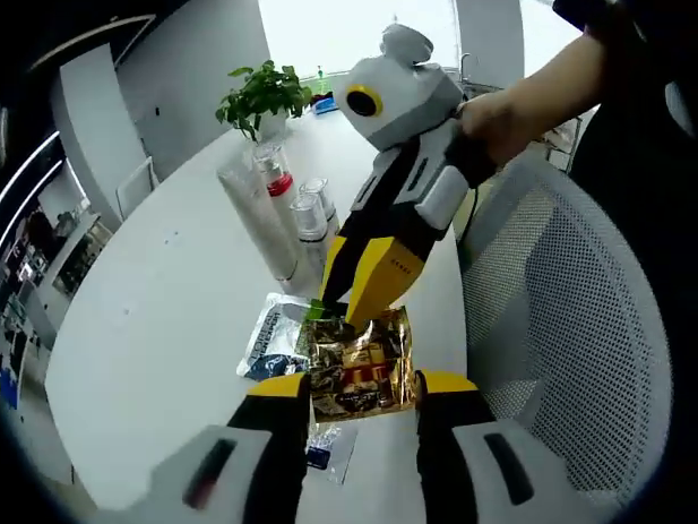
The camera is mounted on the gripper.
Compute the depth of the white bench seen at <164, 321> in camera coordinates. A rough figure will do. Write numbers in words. thirty centimetres
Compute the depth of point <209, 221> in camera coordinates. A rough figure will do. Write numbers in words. forty-eight centimetres
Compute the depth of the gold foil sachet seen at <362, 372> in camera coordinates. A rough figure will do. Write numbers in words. twelve centimetres
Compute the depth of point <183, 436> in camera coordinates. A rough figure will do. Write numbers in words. eighteen centimetres
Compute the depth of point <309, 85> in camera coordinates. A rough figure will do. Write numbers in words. one hundred eighty-six centimetres
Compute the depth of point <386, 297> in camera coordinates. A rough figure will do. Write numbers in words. twelve centimetres
